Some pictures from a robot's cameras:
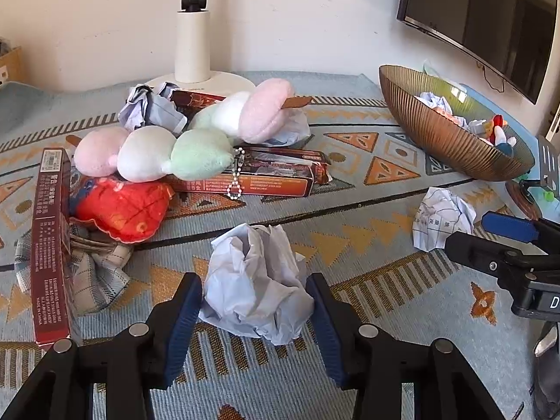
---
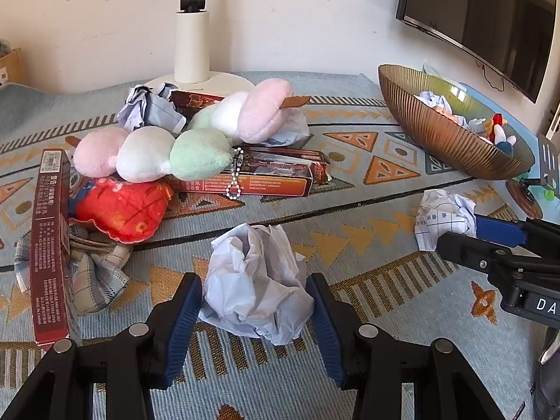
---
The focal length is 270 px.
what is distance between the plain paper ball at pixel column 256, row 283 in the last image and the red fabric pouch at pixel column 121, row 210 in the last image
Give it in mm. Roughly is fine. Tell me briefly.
~105 millimeters

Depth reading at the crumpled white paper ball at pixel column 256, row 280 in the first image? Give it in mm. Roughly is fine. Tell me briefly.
About 96 millimeters.

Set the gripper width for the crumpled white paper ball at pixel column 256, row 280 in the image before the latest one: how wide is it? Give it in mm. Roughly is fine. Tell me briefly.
39 millimeters wide.

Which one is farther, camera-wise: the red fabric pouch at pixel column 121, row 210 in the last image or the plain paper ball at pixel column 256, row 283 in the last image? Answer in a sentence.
The red fabric pouch is further.

